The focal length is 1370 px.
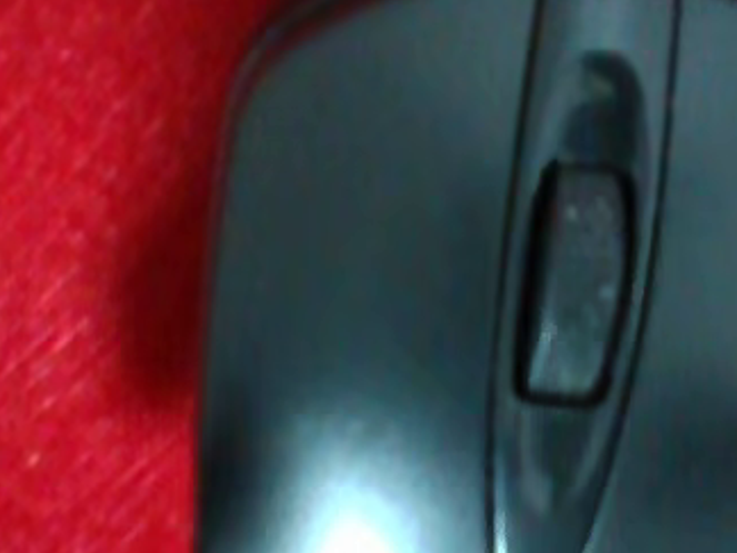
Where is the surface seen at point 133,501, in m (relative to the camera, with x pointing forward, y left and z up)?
(0.154, 0.026, -0.025)

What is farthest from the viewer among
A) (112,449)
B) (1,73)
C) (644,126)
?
(112,449)

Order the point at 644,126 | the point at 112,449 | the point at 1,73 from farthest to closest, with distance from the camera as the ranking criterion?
the point at 112,449 → the point at 1,73 → the point at 644,126

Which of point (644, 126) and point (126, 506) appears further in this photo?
point (126, 506)

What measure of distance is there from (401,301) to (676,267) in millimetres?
22

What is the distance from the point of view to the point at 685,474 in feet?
0.365

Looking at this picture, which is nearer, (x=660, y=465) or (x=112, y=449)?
(x=660, y=465)

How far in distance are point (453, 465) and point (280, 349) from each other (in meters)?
0.017

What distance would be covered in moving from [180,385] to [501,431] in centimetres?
4.8

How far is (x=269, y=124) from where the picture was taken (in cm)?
11.0

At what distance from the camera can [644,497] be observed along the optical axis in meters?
0.111

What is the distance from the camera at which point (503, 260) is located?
0.107 metres

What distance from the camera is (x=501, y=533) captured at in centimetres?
11.1

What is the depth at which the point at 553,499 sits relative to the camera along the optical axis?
0.361 feet

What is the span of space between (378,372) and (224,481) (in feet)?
0.056

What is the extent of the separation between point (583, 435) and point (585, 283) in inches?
0.50

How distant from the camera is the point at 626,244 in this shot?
0.106 meters

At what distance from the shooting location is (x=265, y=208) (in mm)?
111

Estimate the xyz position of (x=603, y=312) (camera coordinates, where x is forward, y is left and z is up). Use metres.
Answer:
(0.107, -0.018, -0.003)

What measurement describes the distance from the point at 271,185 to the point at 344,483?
0.025 m

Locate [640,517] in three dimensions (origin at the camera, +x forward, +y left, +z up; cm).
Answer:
(11.2, -2.2, -2.0)

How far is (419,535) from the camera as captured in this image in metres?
0.111

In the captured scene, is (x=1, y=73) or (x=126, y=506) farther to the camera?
(x=126, y=506)
